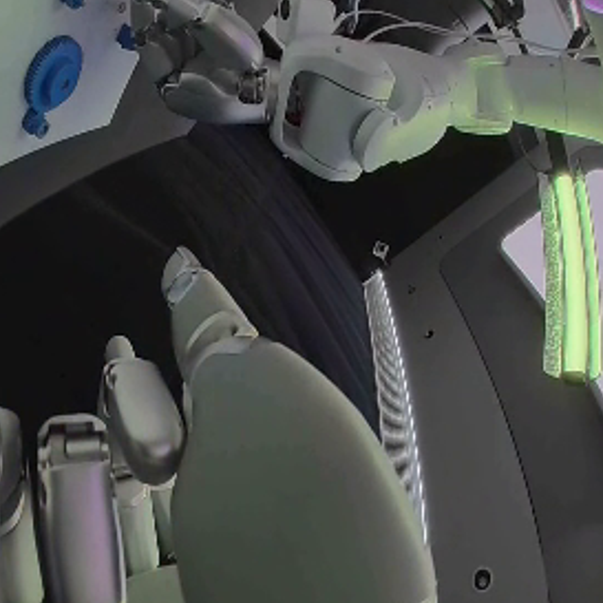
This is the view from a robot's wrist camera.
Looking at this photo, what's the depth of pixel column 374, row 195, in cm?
294.8 cm
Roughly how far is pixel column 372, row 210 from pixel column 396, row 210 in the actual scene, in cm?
25.3 cm
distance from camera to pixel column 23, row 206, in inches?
10.1 in
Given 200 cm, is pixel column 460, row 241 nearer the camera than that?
nope
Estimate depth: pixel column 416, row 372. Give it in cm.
195.2 cm
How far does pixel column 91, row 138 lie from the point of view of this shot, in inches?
13.0 in
